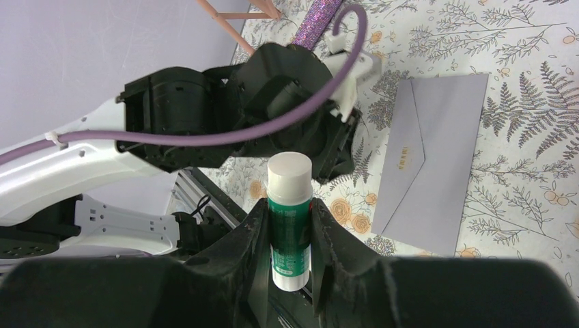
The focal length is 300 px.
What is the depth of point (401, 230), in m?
0.39
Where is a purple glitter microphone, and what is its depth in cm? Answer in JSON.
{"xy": [316, 15], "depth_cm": 51.0}
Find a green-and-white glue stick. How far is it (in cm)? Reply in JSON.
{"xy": [288, 164], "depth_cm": 11.9}
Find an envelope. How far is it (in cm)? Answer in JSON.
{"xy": [439, 102], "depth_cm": 37.7}
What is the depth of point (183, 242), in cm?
55.0
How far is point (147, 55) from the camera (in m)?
0.71
